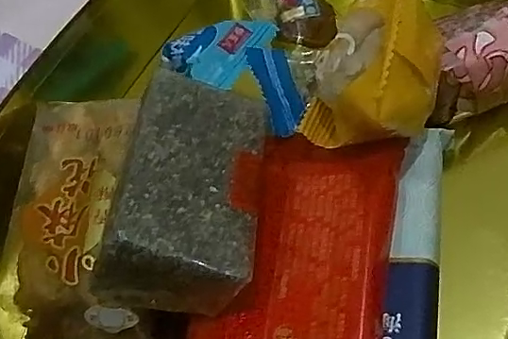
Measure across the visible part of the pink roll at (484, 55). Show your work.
Actual size ≈ 3.6 cm
Edges: (465, 8), (503, 102)
Size in pixels = √((503 − 465)² + (102 − 8)²) = 101 px
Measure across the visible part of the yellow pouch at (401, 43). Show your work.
Actual size ≈ 3.1 cm
Edges: (336, 28), (441, 53)
Size in pixels = √((441 − 336)² + (53 − 28)²) = 108 px
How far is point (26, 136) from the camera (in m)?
0.184
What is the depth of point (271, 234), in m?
0.159
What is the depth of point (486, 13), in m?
0.195
